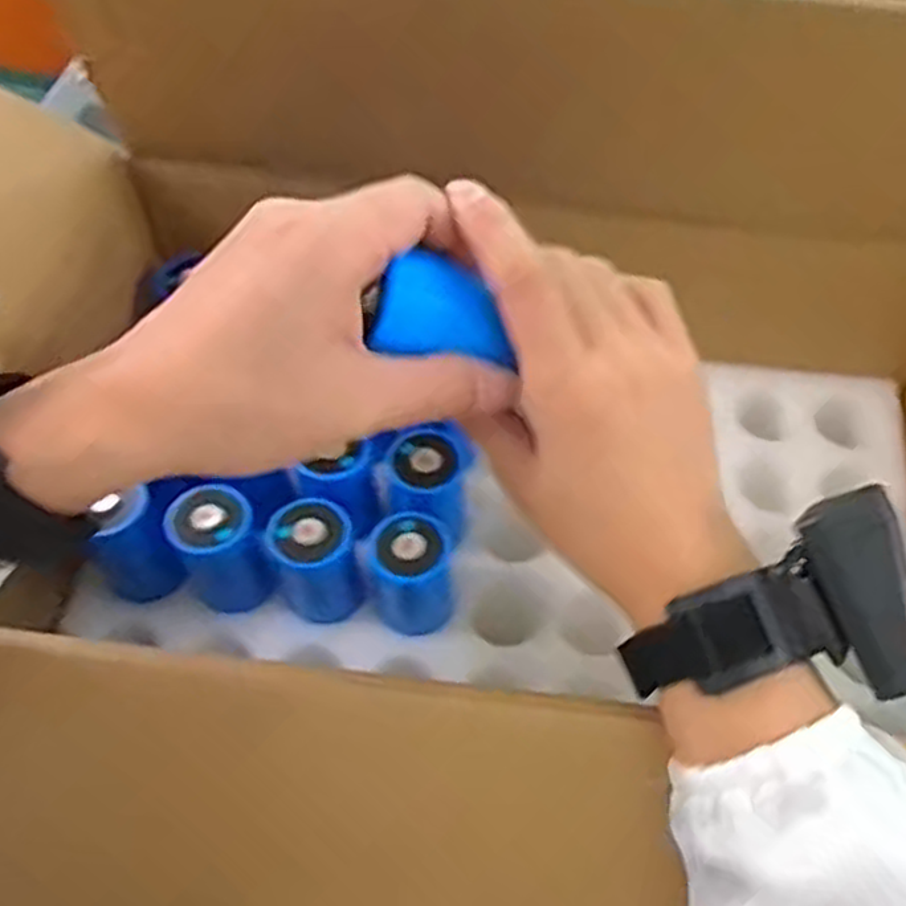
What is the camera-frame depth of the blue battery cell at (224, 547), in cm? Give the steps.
Opposite edges: (191, 486), (250, 611)
Physical size parallel to the image plane ≈ 7.0 cm
Apparent size = √((250 − 191)² + (611 − 486)²) = 138 px
Focal length ≈ 930 px
Depth = focal length × physical size ÷ apparent size = 930 × 7.0 ÷ 138 = 47.2 cm
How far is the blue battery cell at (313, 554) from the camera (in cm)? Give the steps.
Opposite edges: (313, 498), (313, 623)
Physical size parallel to the image plane ≈ 6.4 cm
Apparent size = 623 − 498 = 125 px
Depth = focal length × physical size ÷ apparent size = 930 × 6.4 ÷ 125 = 47.6 cm
